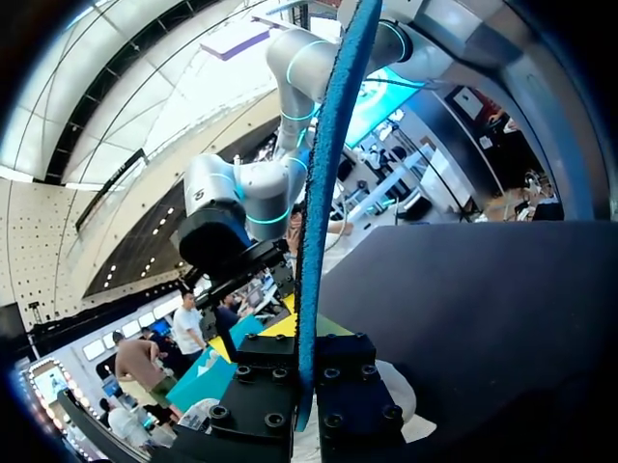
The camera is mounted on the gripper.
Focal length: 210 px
How far does the camera sit from the surface at (x=160, y=258)?
600.7 centimeters, roughly.
How far is it from the insole at (x=323, y=193) over to the surface at (x=402, y=203)?
Around 315.7 centimeters.
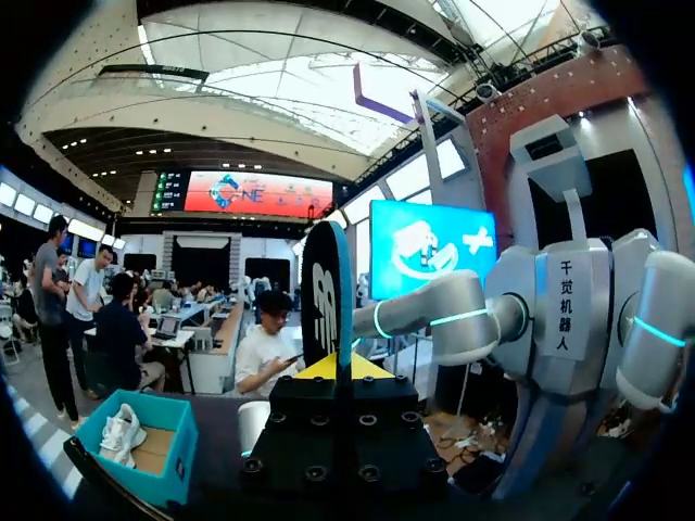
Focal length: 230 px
How far does the camera sit from the surface at (x=451, y=257)?
148.1 centimeters, roughly.
How far is it from the surface at (x=510, y=231) over to the surface at (x=496, y=254)?
Around 55.6 centimeters.
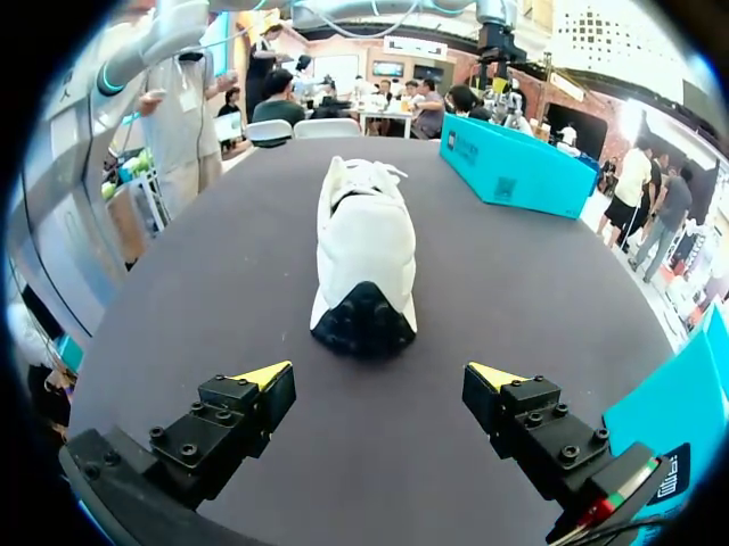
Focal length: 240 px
How far does the camera sit from the sneaker at (x=365, y=256)?
13.6 centimeters, roughly.
How far is it from the sneaker at (x=365, y=256) over to the surface at (x=368, y=118)?
Around 282.5 centimeters.
